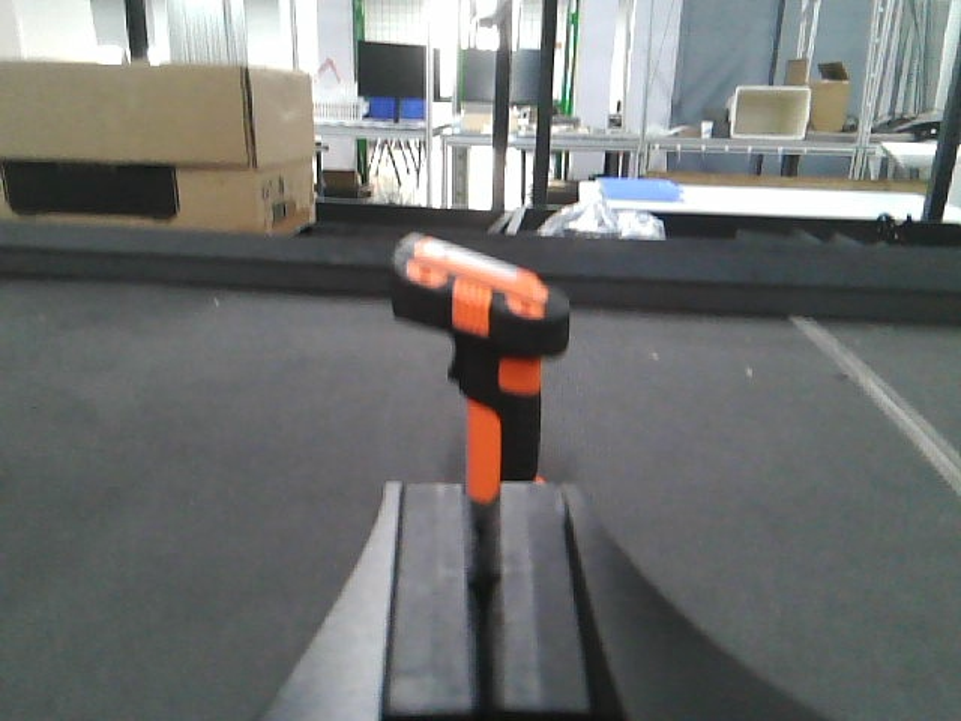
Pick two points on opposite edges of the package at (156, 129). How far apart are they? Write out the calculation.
Physical span ≈ 21.7 cm
Edge pixels: (155, 225), (158, 66)
Span in the image = √((158 − 155)² + (225 − 66)²) = 159 px
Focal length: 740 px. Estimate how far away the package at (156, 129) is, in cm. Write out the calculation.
Depth = focal length × physical span / span in the image = 740 × 21.7 / 159 = 101.0 cm
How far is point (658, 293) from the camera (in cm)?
96.7
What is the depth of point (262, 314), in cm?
92.5
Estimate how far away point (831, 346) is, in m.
0.837
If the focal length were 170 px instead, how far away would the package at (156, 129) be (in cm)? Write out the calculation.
Depth = focal length × physical span / span in the image = 170 × 21.7 / 159 = 23.2 cm
